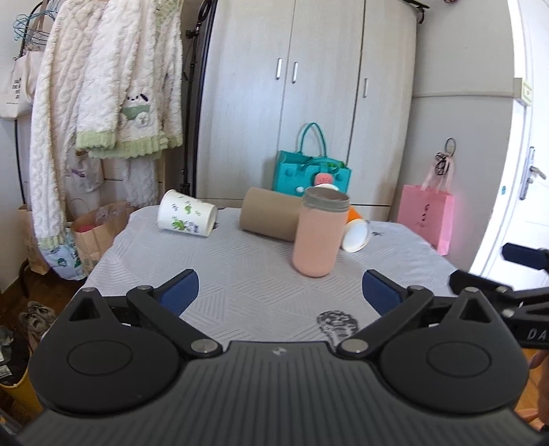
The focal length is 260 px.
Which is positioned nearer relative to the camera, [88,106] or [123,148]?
[88,106]

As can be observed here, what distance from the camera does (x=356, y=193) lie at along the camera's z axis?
4.145 ft

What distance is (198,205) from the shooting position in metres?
0.38

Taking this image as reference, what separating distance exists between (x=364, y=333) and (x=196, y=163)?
104.1 centimetres

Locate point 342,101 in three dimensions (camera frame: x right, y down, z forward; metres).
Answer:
(0.294, -0.508, 1.074)

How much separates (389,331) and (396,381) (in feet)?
0.07

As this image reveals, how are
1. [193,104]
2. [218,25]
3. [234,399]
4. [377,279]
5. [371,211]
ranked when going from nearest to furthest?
1. [234,399]
2. [377,279]
3. [218,25]
4. [193,104]
5. [371,211]

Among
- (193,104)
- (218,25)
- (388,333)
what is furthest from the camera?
(193,104)

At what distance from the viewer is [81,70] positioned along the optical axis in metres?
0.56

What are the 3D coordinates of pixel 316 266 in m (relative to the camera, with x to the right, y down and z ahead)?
(0.050, 0.071, 0.327)

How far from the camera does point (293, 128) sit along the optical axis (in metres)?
1.07

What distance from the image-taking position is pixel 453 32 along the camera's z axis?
2.536 ft

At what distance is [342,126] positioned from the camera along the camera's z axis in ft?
3.67

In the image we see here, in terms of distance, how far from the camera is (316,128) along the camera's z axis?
3.552 ft

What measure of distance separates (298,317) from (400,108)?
1.27m

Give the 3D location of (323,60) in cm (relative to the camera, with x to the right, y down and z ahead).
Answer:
(20.2, -67.6, 98.5)

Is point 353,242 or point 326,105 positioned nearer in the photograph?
point 353,242

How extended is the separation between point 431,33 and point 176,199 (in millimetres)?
1446

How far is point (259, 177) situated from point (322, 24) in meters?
0.77

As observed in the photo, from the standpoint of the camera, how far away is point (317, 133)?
1.09 metres

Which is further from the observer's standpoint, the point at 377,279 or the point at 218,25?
the point at 218,25

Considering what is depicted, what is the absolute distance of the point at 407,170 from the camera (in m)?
1.25

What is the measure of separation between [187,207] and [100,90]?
450mm
